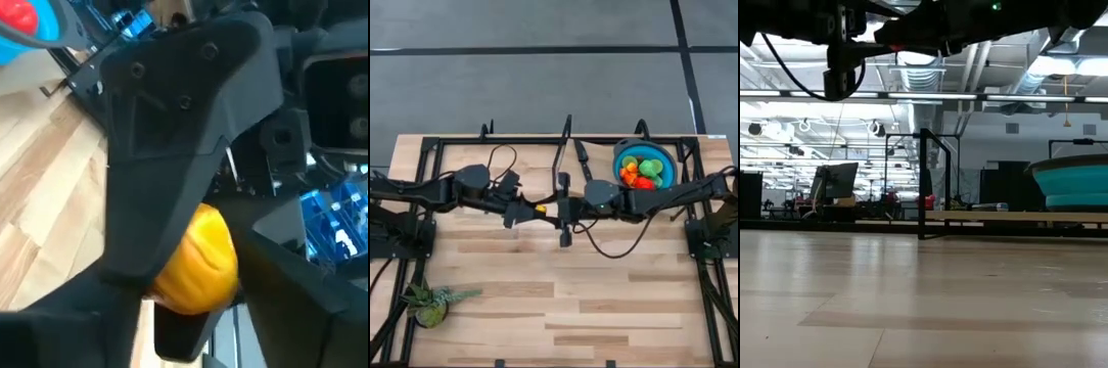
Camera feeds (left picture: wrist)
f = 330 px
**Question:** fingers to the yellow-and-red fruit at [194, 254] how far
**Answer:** About 2.1 cm.

